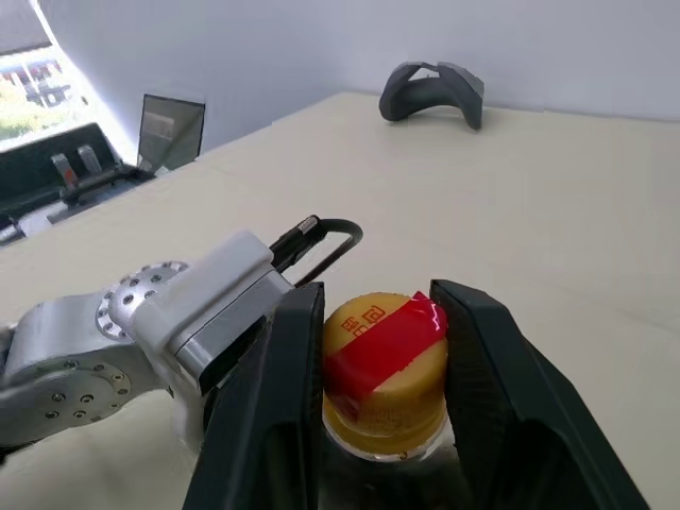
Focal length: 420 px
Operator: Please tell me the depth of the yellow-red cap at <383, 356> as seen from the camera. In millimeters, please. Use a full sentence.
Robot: The yellow-red cap at <383, 356> lies at roughly 84 millimeters from the camera.
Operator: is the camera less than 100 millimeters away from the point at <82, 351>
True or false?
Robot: False
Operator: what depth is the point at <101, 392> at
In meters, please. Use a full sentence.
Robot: The camera is separated from the point at <101, 392> by 0.207 meters.
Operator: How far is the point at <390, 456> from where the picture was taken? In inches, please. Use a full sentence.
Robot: Looking through the camera, the point at <390, 456> is about 3.8 inches away.
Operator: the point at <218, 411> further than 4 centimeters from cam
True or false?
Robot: True
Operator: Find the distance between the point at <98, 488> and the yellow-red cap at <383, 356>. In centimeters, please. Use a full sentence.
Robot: The direct distance between the point at <98, 488> and the yellow-red cap at <383, 356> works out to 28.0 centimeters.
